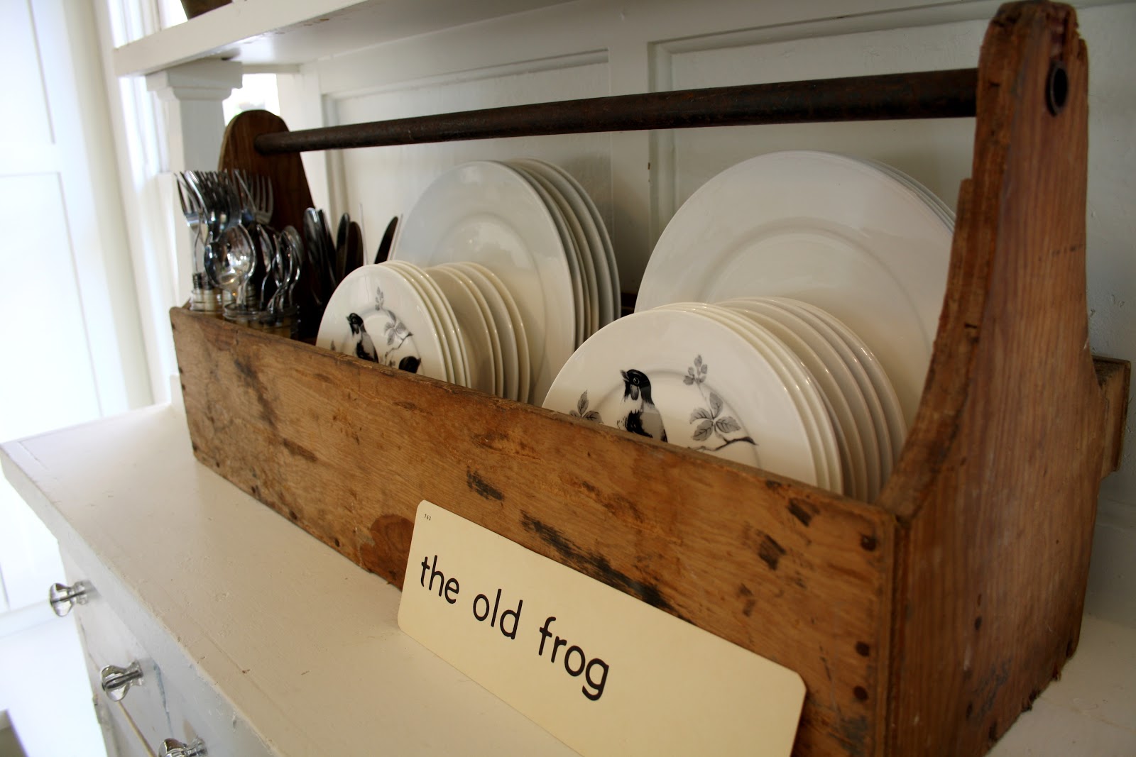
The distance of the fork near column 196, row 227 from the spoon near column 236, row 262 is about 59 mm.
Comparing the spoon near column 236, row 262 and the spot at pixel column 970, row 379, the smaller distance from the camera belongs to the spot at pixel column 970, row 379.
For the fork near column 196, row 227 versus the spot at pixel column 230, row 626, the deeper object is the fork near column 196, row 227.
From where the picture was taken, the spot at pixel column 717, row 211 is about 876 mm away.
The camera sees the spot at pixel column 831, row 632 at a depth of 619 mm.
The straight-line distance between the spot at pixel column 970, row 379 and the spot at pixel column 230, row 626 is 577 mm.
